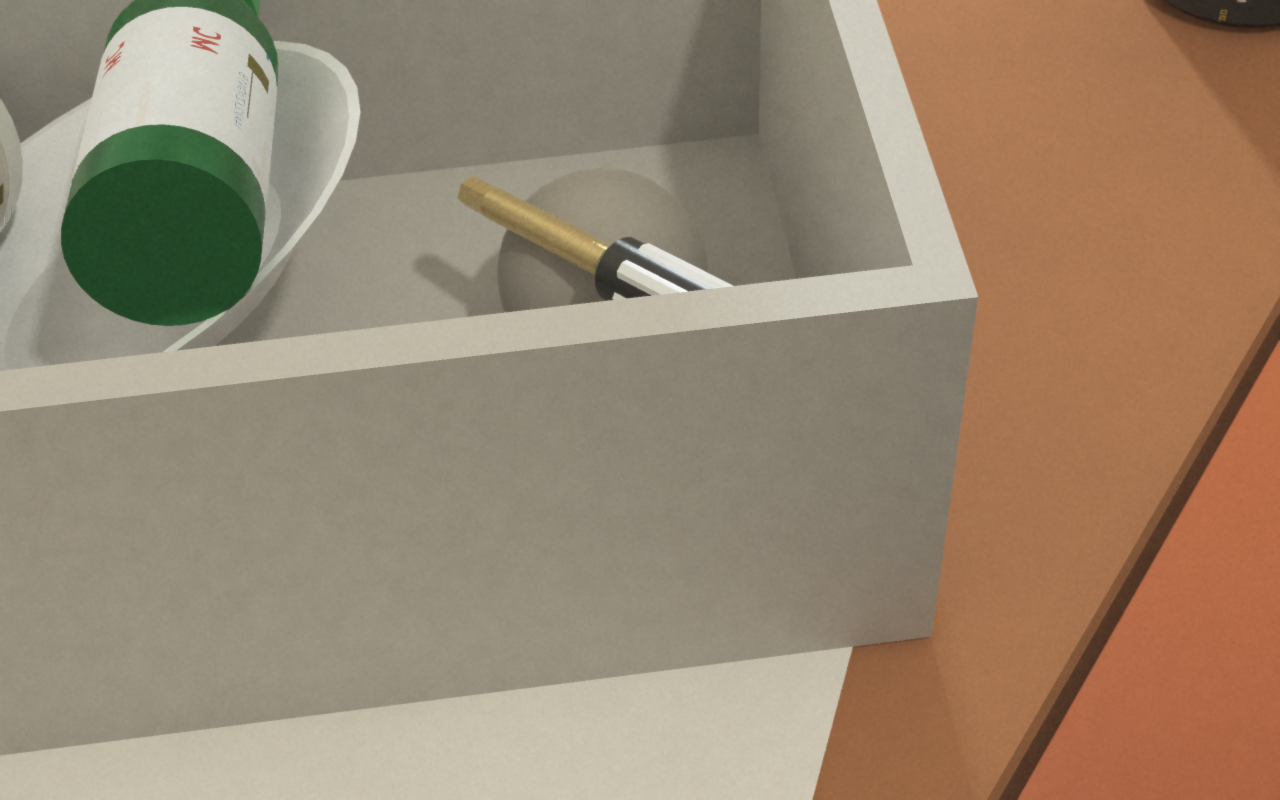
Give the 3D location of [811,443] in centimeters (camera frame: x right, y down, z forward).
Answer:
(3.7, 0.9, 43.1)

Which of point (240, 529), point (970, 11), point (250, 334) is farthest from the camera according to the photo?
point (970, 11)

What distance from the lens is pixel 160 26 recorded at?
46.8cm

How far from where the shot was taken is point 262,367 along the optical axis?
0.40 m

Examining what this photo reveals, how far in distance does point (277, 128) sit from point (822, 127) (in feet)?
0.47

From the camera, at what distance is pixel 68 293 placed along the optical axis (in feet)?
1.70

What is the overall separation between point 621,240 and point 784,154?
9.7 centimetres

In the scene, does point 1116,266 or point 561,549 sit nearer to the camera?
point 561,549

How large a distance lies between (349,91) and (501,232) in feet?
0.34

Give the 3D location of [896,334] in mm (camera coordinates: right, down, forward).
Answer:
(53, -13, 408)

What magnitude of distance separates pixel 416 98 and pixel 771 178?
10.8cm

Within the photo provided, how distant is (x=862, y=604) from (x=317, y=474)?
14.0 centimetres

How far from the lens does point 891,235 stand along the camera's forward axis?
42.8cm

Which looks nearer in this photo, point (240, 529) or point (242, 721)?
point (240, 529)

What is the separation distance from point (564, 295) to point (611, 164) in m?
0.11

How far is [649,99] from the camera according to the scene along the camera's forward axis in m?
0.60

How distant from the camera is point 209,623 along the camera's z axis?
17.73 inches

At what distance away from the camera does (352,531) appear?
433mm

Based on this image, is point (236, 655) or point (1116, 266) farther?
point (1116, 266)

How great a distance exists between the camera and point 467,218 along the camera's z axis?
0.59 metres

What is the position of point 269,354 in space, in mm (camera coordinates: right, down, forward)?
(-74, -9, 398)

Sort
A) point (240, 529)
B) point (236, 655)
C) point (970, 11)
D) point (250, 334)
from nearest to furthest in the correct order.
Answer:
point (240, 529)
point (236, 655)
point (250, 334)
point (970, 11)

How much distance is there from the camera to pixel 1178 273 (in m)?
0.57
